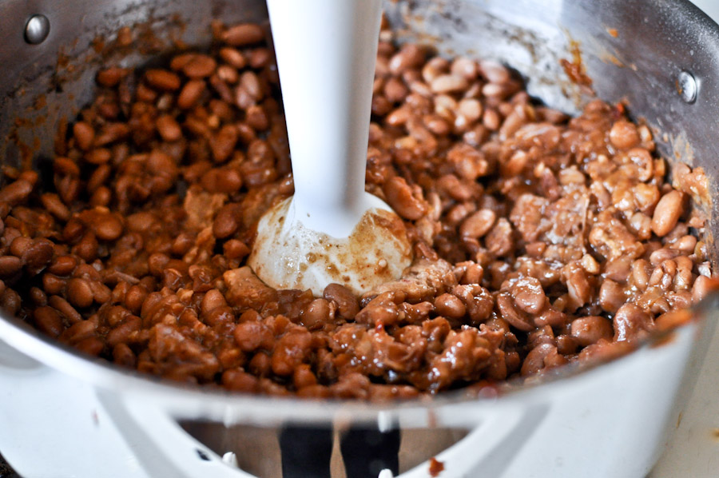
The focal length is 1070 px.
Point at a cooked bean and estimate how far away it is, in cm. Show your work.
Pixel: (667, 213)
Edges: (657, 234), (677, 191)
Span in pixels = sqrt((677 - 657)^2 + (234 - 191)^2) = 47 px
Real span ≈ 1.5 cm
Depth = focal length * real span / span in pixels = 1070 * 1.5 / 47 = 34.1 cm
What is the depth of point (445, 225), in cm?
36.1
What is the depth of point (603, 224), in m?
0.347
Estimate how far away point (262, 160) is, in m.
0.373
